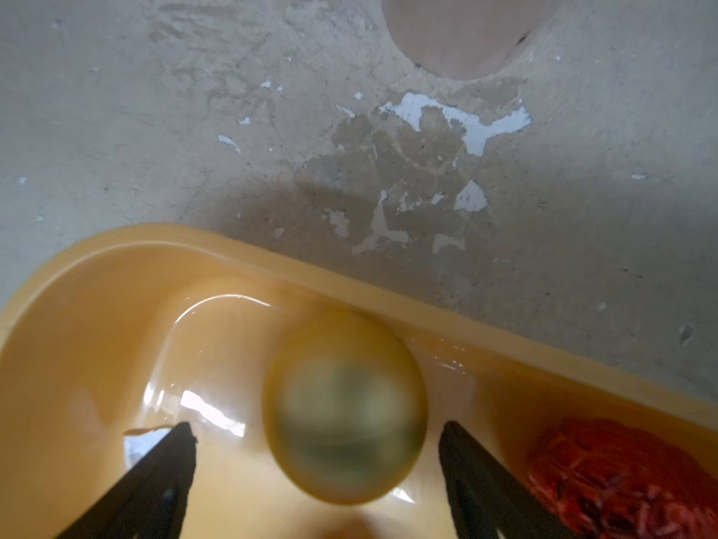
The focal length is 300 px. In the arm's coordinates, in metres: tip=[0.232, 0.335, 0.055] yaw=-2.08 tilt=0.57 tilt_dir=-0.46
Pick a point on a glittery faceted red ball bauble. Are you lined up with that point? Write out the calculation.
Glittery faceted red ball bauble: pixel (613, 476)
Spot straight below the gripper: (317, 441)
Error right in the image ≈ 0.092 m
Error up in the image ≈ -0.009 m
Image right, in the arm's axes = (cos(yaw), sin(yaw)) = (cos(-2.08), sin(-2.08)) = (-0.487, -0.873)
Image up, in the arm's axes = (-sin(yaw), cos(yaw)) = (0.873, -0.487)
Move = error right × image right + error up × image up = 0.092 × (-0.487, -0.873) + (-0.009) × (0.873, -0.487) = (-0.053, -0.076) m
Goal = tip + move = (0.232, 0.335) + (-0.053, -0.076) = (0.179, 0.259) m
Distance to move = √((-0.053)² + (-0.076)²) = 0.093 m
Lined up (within 0.02 m)? 0.093 ≥ 0.02, so no
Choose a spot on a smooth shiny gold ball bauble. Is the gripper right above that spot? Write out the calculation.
Smooth shiny gold ball bauble: pixel (345, 405)
Spot straight below the gripper: (317, 441)
Error right in the image ≈ 0.008 m
Error up in the image ≈ 0.012 m
Image right, in the arm's axes = (cos(yaw), sin(yaw)) = (cos(-2.08), sin(-2.08)) = (-0.487, -0.873)
Image up, in the arm's axes = (-sin(yaw), cos(yaw)) = (0.873, -0.487)
Move = error right × image right + error up × image up = 0.008 × (-0.487, -0.873) + 0.012 × (0.873, -0.487) = (0.007, -0.013) m
Goal = tip + move = (0.232, 0.335) + (0.007, -0.013) = (0.239, 0.322) m
Distance to move = √(0.007² + (-0.013)²) = 0.015 m
Lined up (within 0.02 m)? 0.015 < 0.02, so yes
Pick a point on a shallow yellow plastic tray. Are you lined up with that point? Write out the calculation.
Shallow yellow plastic tray: pixel (27, 303)
Spot straight below the gripper: (317, 441)
Error right in the image ≈ -0.076 m
Error up in the image ≈ 0.040 m
Image right, in the arm's axes = (cos(yaw), sin(yaw)) = (cos(-2.08), sin(-2.08)) = (-0.487, -0.873)
Image up, in the arm's axes = (-sin(yaw), cos(yaw)) = (0.873, -0.487)
Move = error right × image right + error up × image up = -0.076 × (-0.487, -0.873) + 0.040 × (0.873, -0.487) = (0.072, 0.047) m
Goal = tip + move = (0.232, 0.335) + (0.072, 0.047) = (0.304, 0.382) m
Distance to move = √(0.072² + 0.047²) = 0.086 m
Lined up (within 0.02 m)? 0.086 ≥ 0.02, so no
